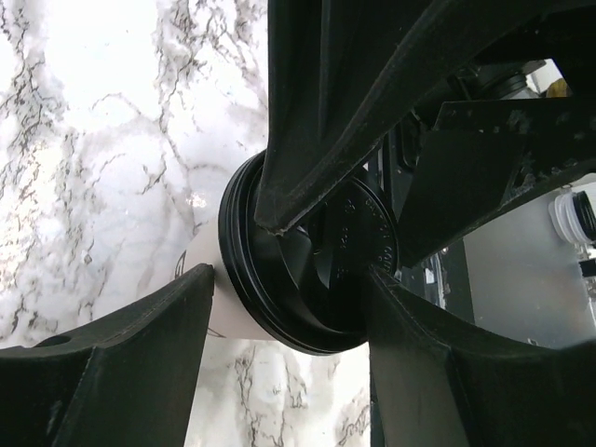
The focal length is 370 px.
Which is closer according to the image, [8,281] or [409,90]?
[409,90]

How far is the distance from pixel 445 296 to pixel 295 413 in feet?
0.70

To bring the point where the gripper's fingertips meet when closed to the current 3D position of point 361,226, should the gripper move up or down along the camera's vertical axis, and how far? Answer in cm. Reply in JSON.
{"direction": "up", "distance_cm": 1.9}

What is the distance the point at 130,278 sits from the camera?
0.674ft

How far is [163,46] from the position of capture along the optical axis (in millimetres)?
269

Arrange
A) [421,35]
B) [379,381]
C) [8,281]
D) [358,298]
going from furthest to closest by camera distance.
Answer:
1. [8,281]
2. [358,298]
3. [379,381]
4. [421,35]

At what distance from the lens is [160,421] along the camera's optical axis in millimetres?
94

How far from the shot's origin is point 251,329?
14.3 centimetres

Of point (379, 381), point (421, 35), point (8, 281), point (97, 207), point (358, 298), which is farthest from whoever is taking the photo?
point (97, 207)

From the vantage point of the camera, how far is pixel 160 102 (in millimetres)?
253

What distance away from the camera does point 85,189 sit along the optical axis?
0.674 ft

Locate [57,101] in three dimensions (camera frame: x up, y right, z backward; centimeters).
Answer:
(7.4, -14.3, -21.1)

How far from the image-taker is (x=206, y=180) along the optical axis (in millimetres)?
255

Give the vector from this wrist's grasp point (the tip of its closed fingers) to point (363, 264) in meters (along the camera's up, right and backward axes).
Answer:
(0.004, 0.032, 0.000)

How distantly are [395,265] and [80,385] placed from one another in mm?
130

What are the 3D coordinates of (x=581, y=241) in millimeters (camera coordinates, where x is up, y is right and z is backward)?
(-23, 478, -613)

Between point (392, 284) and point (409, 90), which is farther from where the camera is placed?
point (392, 284)

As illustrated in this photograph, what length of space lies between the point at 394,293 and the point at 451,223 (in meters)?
0.06

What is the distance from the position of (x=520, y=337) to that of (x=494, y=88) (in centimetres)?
30.0

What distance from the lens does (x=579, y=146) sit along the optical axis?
0.407ft

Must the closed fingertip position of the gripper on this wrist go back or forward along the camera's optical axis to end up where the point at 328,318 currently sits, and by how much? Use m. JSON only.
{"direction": "back", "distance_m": 0.022}

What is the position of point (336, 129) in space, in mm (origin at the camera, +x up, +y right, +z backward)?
(26, 10, -97)

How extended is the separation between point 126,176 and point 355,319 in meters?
0.17

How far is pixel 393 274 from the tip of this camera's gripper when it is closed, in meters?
0.05

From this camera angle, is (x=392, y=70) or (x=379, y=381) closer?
(x=392, y=70)

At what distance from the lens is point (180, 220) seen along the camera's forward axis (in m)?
0.23

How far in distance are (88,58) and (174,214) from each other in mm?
114
